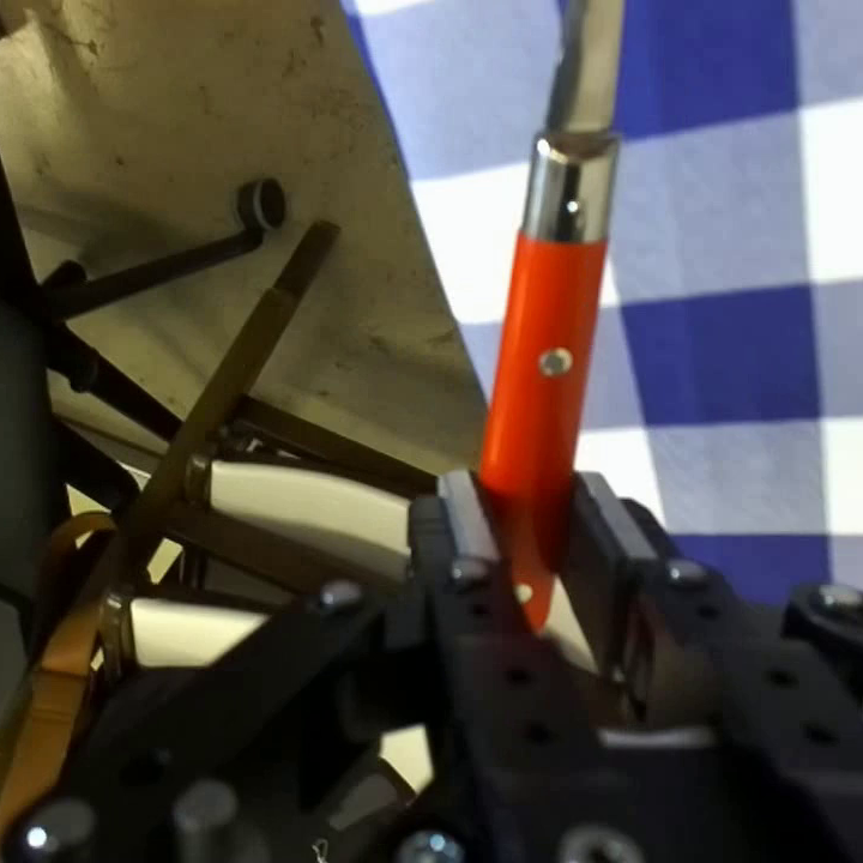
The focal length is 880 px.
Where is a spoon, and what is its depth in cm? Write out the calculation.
Position in the image: (559, 289)
Edge pixels: (506, 304), (596, 318)
Size in pixels = sqrt((596 - 506)^2 + (318 - 304)^2) = 91 px
Physical size ≈ 1.5 cm
Distance = focal length * physical size / size in pixels = 880 * 1.5 / 91 = 14.5 cm
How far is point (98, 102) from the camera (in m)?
1.215
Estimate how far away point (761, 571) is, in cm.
27.5
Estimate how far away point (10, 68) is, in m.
1.230
